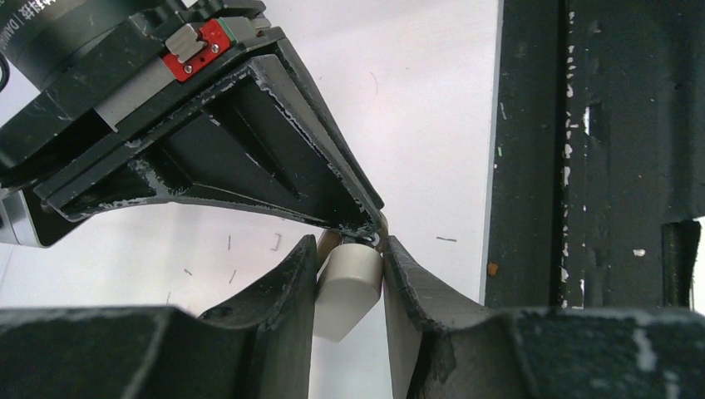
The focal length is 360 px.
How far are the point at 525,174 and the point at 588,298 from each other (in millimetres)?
72

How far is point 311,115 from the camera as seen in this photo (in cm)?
12.8

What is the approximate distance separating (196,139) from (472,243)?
0.514 ft

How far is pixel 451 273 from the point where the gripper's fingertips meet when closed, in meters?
0.089

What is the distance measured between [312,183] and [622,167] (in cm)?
15.6

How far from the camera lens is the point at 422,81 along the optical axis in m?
0.250

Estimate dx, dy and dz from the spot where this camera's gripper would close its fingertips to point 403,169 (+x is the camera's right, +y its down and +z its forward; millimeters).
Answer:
(35, -40, 93)

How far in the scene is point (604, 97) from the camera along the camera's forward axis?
0.189 m

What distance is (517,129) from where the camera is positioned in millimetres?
213

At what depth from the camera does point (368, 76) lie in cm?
27.4

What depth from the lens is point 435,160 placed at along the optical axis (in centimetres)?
23.2

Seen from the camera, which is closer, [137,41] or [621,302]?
[137,41]

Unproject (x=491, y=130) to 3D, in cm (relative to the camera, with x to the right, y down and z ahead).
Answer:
(8.4, -4.5, 22.0)

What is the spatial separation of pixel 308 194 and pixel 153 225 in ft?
1.002

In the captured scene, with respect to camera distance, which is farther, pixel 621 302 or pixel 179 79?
pixel 621 302

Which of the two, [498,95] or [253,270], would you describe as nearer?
[498,95]

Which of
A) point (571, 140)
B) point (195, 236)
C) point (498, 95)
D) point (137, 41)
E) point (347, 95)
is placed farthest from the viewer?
point (195, 236)

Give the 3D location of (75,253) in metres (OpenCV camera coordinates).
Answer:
(-0.356, 0.064, 0.451)

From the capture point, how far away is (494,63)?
0.227 m

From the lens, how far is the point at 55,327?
32 millimetres

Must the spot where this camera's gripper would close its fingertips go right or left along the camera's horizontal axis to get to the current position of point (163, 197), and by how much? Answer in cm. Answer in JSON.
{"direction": "left", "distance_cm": 6.9}

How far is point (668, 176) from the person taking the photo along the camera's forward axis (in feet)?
0.551

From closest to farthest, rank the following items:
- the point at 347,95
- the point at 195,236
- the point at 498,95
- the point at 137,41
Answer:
the point at 137,41 → the point at 498,95 → the point at 347,95 → the point at 195,236

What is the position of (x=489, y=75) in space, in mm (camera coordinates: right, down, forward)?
(85, -81, 227)

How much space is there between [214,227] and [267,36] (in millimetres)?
240

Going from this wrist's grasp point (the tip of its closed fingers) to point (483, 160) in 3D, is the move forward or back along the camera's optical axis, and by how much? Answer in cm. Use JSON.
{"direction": "forward", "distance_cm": 6.8}
